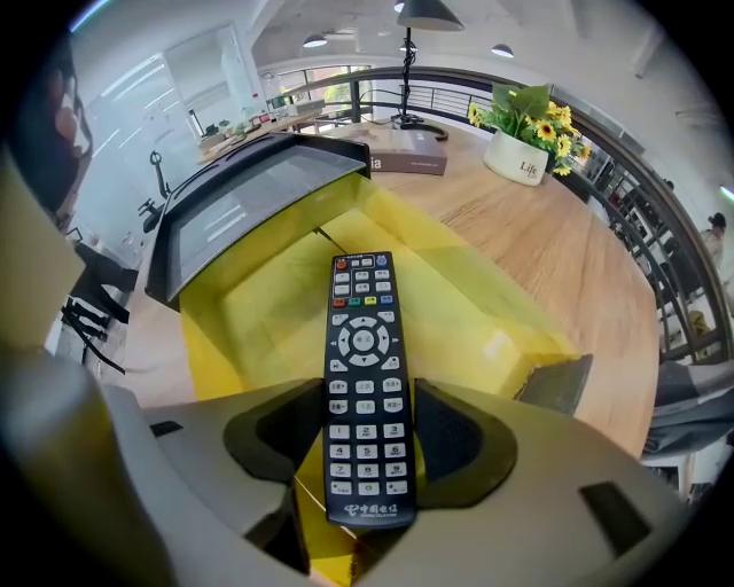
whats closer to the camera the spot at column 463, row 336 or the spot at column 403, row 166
The spot at column 463, row 336
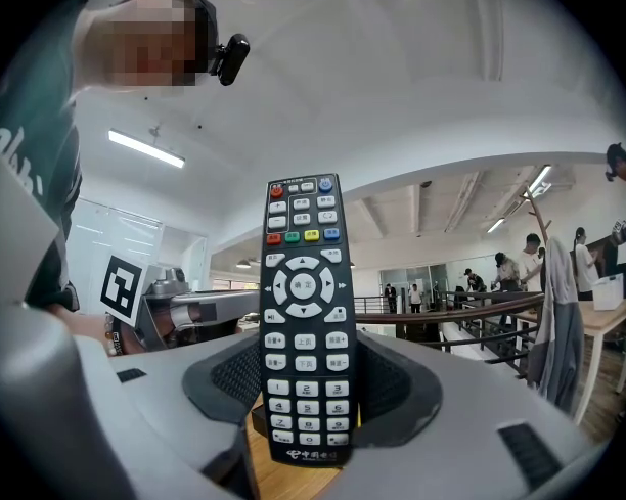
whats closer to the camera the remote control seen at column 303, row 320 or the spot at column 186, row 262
The remote control seen at column 303, row 320
